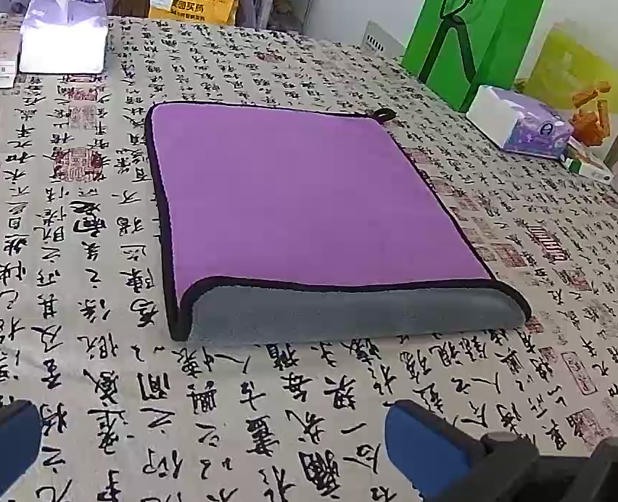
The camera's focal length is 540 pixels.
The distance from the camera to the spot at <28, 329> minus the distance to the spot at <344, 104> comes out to -40 cm.
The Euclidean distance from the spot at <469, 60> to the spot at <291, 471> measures 71 cm.
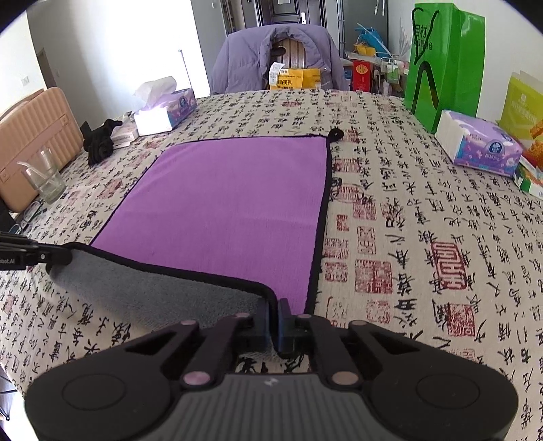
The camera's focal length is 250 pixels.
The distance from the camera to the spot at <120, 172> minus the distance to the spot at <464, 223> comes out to 17 cm.
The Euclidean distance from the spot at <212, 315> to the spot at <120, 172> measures 40 cm.
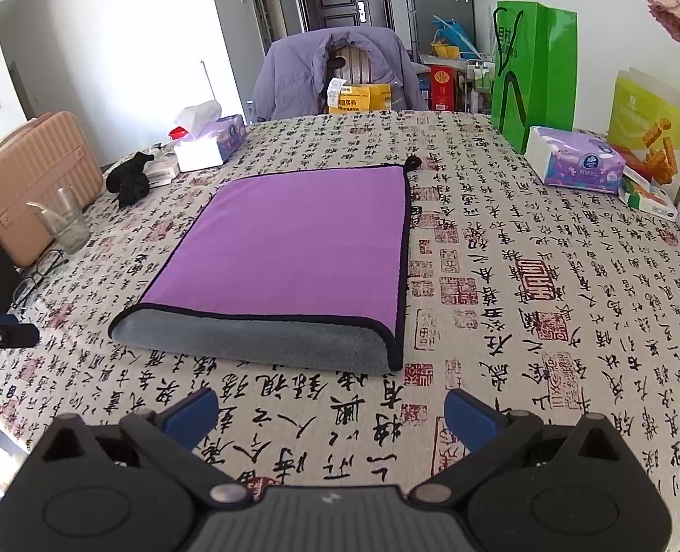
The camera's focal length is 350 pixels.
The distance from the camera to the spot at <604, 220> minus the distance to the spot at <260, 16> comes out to -250 cm.
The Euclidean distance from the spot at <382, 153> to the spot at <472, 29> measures 283 cm.
